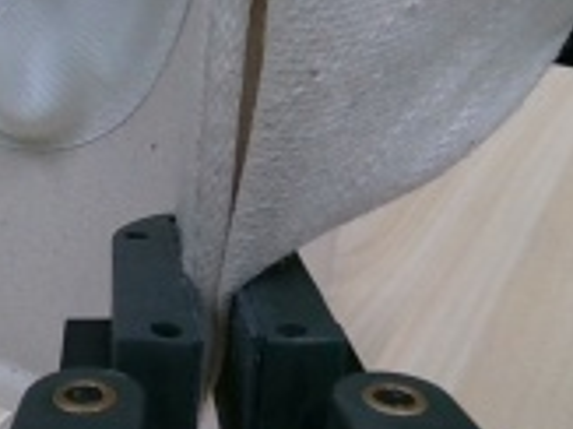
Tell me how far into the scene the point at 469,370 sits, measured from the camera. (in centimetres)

Its depth is about 27.6 cm.

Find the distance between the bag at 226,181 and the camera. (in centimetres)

About 9.1 cm.

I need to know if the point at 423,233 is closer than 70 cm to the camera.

Yes.

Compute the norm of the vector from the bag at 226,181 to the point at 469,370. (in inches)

It comes to 8.1 in.

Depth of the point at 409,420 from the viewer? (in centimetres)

7.5 cm.

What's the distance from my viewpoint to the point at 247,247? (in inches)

About 3.7 in from the camera.

